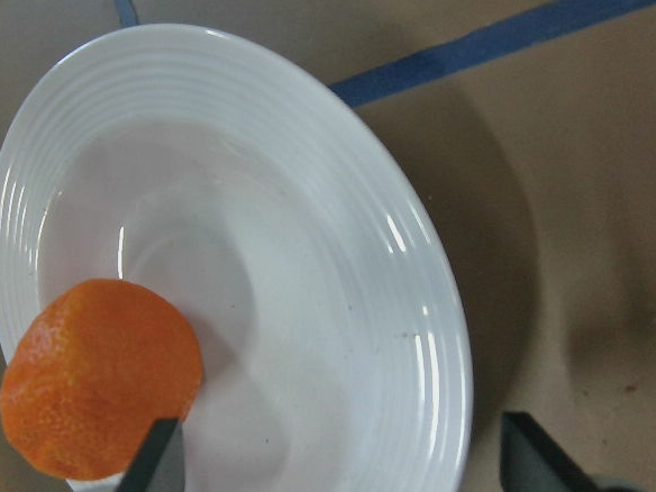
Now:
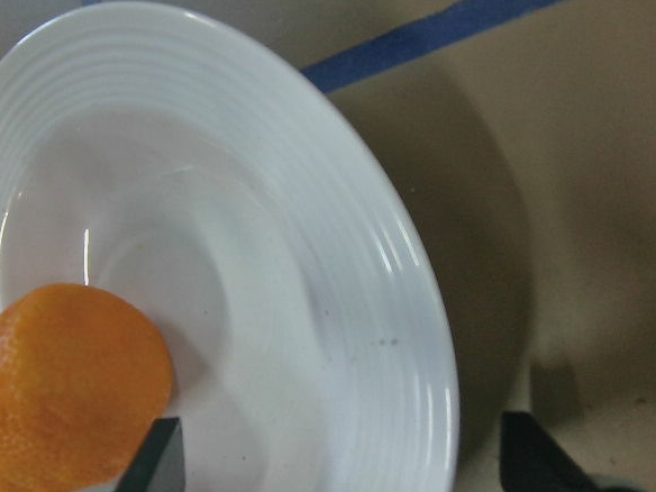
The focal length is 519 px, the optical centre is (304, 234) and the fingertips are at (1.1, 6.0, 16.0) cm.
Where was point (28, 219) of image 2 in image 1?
[66, 218]
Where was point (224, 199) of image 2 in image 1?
[253, 200]
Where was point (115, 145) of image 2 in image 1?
[151, 150]
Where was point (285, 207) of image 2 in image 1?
[315, 209]
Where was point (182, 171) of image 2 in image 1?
[213, 174]
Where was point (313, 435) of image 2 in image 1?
[335, 419]
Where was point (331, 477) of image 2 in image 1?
[354, 456]
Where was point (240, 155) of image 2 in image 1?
[269, 159]
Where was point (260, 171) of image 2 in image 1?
[287, 173]
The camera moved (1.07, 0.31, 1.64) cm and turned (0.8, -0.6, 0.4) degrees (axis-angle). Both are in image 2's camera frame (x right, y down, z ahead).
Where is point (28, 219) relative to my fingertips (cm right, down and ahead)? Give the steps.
Match in image 1: (66, 218)
Lens distortion: small
With the camera's turn undone = (66, 218) rotated by (-0.8, 0.6, -0.4) degrees = (73, 227)
Parallax in x = 73 - 28 = 45 px
Pixels from centre = 73 - 304 = -231 px
Depth = (focal length · move right - pixels from centre · move ahead) / parallax = (519 · 1.07 - (-231) · 1.64) / 45 = (555.33 - (-378.84)) / 45 = 934.17 / 45 = 20.8 cm
Right of the camera = (x - centre x) · depth / focal length = (28 - 304) · 20.8 / 519 = -11.1 cm
Down from the camera = (y - centre y) · depth / focal length = (219 - 234) · 20.8 / 519 = -0.6 cm
Offset = (right, down, depth) - fingertips = (-11.1, -0.6, 20.8) - (1.1, 6.0, 16.0) = (-12.2, -6.6, 4.8) cm
If I closed now, would that point be between the fingertips? no
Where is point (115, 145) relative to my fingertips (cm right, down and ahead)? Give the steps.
Match in image 1: (151, 150)
Lens distortion: small
With the camera's turn undone = (151, 150) rotated by (-0.8, 0.6, -0.4) degrees = (157, 159)
Parallax in x = 157 - 115 = 42 px
Pixels from centre = 157 - 304 = -147 px
Depth = (focal length · move right - pixels from centre · move ahead) / parallax = (519 · 1.07 - (-147) · 1.64) / 42 = (555.33 - (-241.08)) / 42 = 796.41 / 42 = 19.0 cm
Right of the camera = (x - centre x) · depth / focal length = (115 - 304) · 19.0 / 519 = -6.9 cm
Down from the camera = (y - centre y) · depth / focal length = (145 - 234) · 19.0 / 519 = -3.3 cm
Offset = (right, down, depth) - fingertips = (-6.9, -3.3, 19.0) - (1.1, 6.0, 16.0) = (-8.0, -9.3, 3.0) cm
If I closed now, would that point be between the fingertips? no
